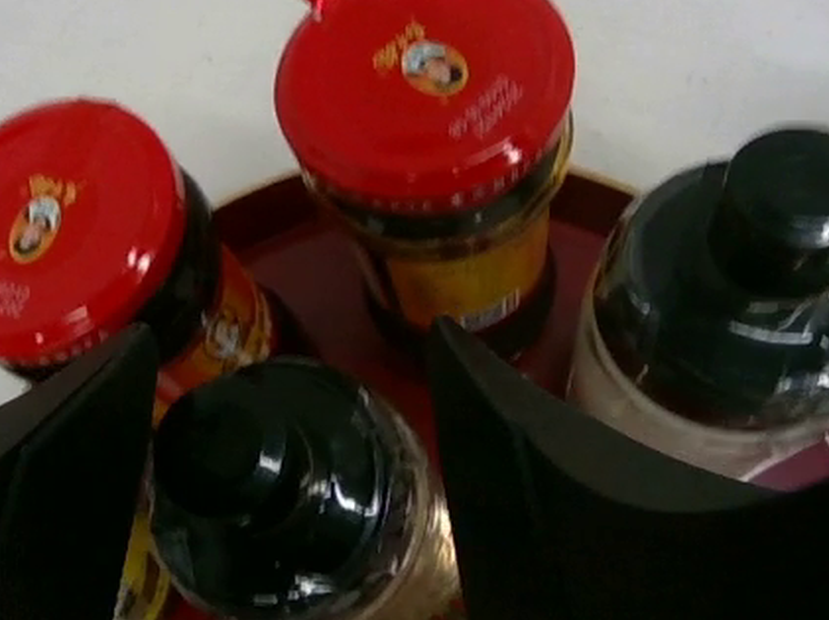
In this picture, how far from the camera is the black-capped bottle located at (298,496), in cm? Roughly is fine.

14 centimetres

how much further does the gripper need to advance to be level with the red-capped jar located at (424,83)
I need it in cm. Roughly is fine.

5 centimetres

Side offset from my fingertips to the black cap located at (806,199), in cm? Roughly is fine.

9 centimetres right

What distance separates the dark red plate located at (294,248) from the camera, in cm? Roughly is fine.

31 centimetres

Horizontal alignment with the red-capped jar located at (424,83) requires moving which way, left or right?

right

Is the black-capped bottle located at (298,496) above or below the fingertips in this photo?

below

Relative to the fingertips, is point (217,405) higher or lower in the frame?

lower

